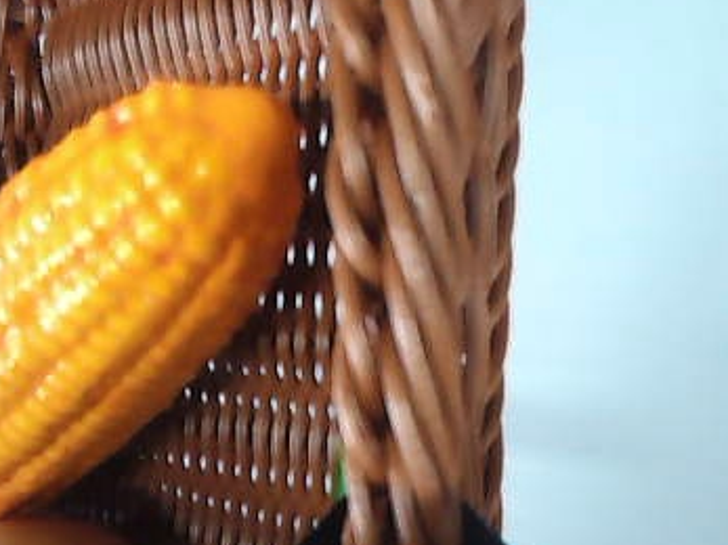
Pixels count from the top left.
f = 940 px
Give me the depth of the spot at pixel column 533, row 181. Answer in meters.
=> Roughly 0.321 meters.
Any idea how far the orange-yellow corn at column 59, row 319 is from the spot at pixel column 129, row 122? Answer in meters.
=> About 0.034 meters, straight-line.
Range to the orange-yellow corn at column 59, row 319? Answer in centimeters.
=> Its depth is about 15.7 centimeters.
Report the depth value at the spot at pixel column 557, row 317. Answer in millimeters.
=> It's about 299 millimeters away.
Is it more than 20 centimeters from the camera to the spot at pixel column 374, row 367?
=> no
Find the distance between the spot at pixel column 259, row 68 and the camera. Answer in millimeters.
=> 190 millimeters, roughly.
